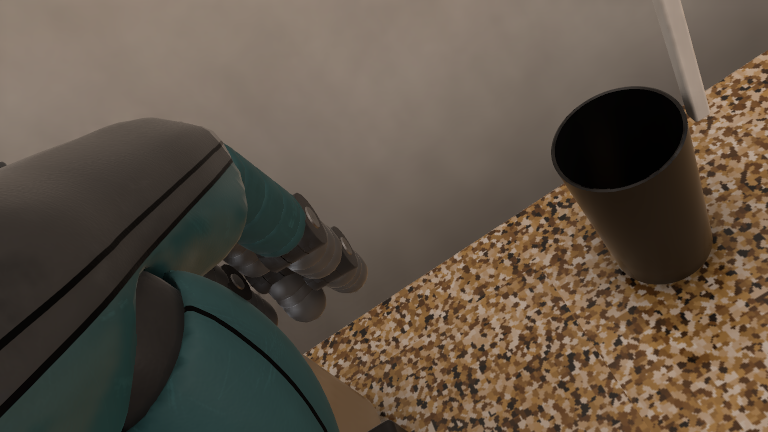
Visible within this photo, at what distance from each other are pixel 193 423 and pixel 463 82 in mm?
712

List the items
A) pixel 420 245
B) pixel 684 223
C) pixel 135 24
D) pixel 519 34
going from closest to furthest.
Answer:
pixel 684 223
pixel 135 24
pixel 519 34
pixel 420 245

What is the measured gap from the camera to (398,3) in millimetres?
681

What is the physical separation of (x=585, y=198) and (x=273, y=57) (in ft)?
1.286

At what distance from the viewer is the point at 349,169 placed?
797 millimetres

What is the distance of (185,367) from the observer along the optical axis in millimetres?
85

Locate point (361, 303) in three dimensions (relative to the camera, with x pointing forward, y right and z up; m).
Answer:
(0.956, -0.031, -0.122)

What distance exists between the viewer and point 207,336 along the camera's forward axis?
0.286 feet

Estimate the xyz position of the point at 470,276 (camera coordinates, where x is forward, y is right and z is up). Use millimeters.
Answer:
(541, 68, -48)

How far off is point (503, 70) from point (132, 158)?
70.8 centimetres

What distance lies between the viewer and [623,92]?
0.409m

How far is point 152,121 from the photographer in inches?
5.03

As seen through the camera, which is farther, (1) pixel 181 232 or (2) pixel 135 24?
(2) pixel 135 24

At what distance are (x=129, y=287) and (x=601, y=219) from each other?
361 millimetres

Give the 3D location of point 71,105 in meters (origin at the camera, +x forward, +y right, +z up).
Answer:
(0.648, -0.295, 0.104)

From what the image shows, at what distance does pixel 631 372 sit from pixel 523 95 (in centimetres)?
44.0

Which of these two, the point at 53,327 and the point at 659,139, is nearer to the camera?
the point at 53,327

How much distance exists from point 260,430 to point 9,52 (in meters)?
0.622

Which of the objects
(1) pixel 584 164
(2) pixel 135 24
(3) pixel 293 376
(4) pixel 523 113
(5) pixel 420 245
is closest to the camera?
(3) pixel 293 376

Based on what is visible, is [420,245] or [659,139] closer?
[659,139]

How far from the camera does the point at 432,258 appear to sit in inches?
37.02

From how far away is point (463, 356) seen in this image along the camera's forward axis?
504 mm

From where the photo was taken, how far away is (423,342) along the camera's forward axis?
0.529m
